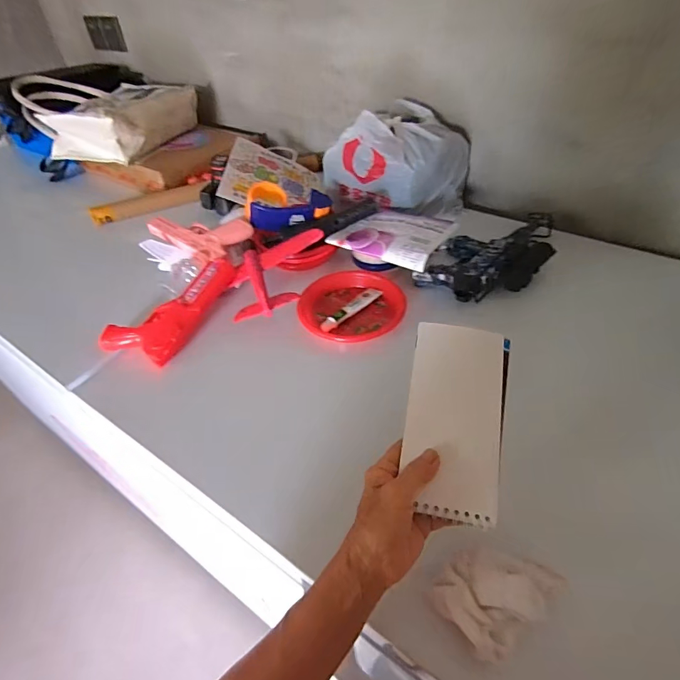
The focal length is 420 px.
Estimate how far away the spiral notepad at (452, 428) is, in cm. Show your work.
Endpoints: (461, 326), (447, 520)
Actual size ≈ 17.8 cm
Size in pixels = √((461 - 447)² + (520 - 326)²) = 195 px
Depth = focal length · actual size / size in pixels = 420 · 17.8 / 195 = 38.3 cm
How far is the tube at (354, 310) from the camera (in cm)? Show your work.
Endpoints: (321, 330), (379, 290)
Actual size ≈ 10.9 cm
Size in pixels = √((379 - 321)² + (330 - 290)²) = 70 px
Depth = focal length · actual size / size in pixels = 420 · 10.9 / 70 = 65.4 cm
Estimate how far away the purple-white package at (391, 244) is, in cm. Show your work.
Endpoints: (326, 242), (457, 223)
Actual size ≈ 21.8 cm
Size in pixels = √((457 - 326)² + (242 - 223)²) = 132 px
Depth = focal length · actual size / size in pixels = 420 · 21.8 / 132 = 69.4 cm
